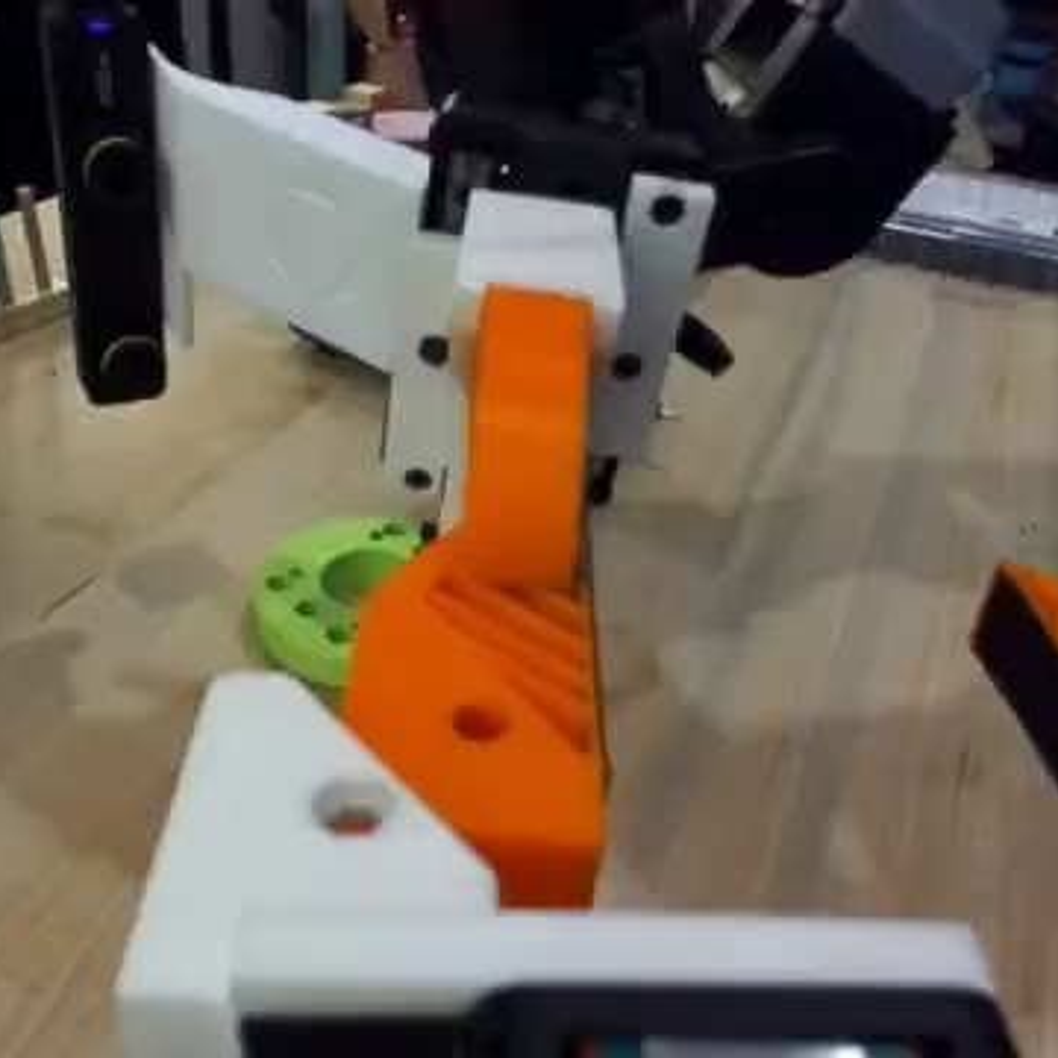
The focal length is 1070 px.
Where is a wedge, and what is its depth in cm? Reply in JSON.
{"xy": [506, 636], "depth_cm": 17.2}
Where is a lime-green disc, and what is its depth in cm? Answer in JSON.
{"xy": [330, 589], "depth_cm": 42.5}
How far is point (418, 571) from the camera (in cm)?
18.3
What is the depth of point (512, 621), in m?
0.18
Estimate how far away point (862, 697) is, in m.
0.42
